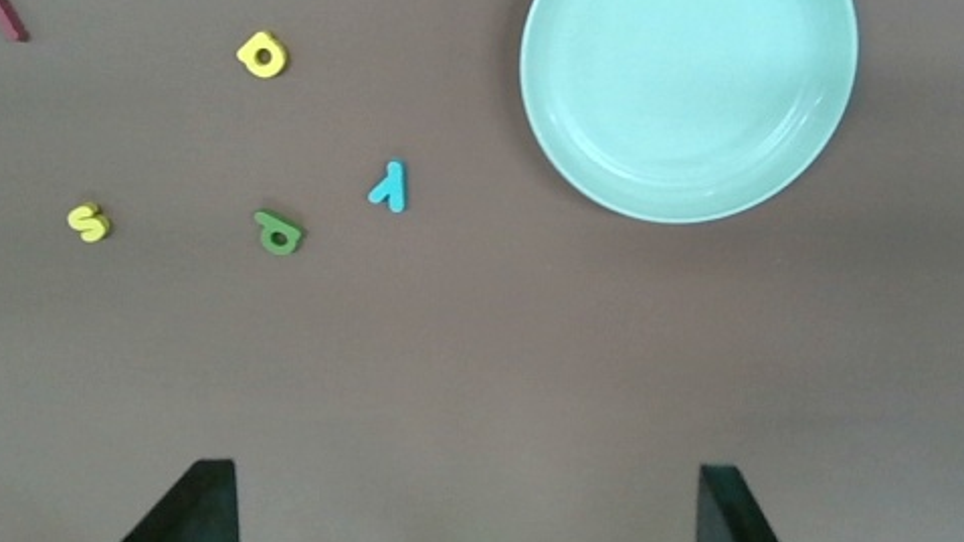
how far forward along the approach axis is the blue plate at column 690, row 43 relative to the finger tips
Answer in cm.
32.9cm ahead.

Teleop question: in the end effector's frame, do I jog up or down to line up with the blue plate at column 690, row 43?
Shift up.

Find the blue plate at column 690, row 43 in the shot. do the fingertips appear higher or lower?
In the shot, the fingertips appear lower than the blue plate at column 690, row 43.

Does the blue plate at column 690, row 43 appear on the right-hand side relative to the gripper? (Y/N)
Y

